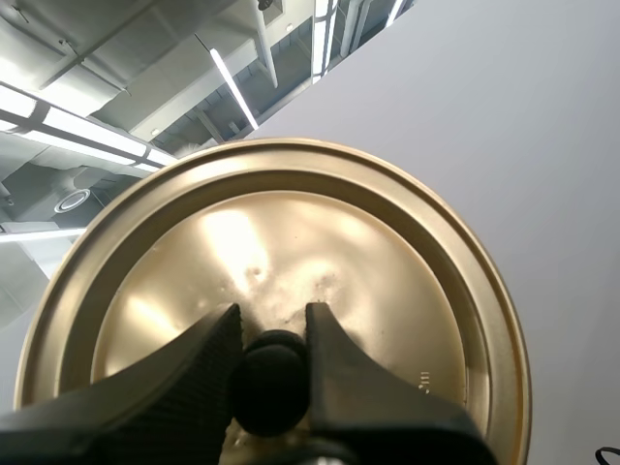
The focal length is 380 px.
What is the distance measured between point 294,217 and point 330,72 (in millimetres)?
374

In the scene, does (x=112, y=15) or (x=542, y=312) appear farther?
(x=112, y=15)

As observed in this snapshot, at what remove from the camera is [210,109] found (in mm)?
3844

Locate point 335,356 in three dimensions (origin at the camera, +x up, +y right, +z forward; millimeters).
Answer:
(-28, 4, 83)

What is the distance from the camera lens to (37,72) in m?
1.75

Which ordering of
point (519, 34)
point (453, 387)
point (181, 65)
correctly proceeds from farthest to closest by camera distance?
point (181, 65) → point (519, 34) → point (453, 387)

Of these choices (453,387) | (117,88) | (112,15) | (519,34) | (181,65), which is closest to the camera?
(453,387)

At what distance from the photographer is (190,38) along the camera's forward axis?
7.917 feet

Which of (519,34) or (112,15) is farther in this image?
(112,15)

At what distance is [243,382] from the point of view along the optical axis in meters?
0.11

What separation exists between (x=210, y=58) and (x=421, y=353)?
10.287 ft

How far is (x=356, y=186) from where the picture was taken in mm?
156

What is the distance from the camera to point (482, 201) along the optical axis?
1.616 ft

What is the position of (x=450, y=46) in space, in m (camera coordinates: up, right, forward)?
(0.235, 0.171, 0.476)

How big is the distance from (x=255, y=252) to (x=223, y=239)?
0.047 feet

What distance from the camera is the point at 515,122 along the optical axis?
1.593 ft

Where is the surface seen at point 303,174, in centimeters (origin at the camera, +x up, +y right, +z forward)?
(2.4, -0.5, 15.7)

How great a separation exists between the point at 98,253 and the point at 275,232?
69 mm

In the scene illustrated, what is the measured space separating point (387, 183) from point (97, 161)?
350.4 cm

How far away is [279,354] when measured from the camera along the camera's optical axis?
0.11m

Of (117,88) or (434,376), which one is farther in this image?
(117,88)

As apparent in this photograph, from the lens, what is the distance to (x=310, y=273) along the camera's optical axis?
0.502 ft

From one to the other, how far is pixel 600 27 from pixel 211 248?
0.58m
